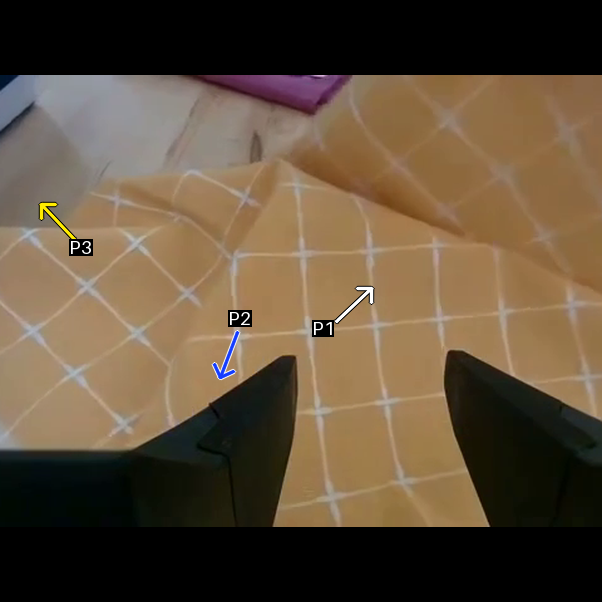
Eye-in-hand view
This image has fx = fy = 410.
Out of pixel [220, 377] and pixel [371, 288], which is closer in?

pixel [220, 377]

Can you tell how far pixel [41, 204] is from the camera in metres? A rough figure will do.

roughly 0.27 metres

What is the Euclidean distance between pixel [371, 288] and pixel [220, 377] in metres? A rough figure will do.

roughly 0.09 metres

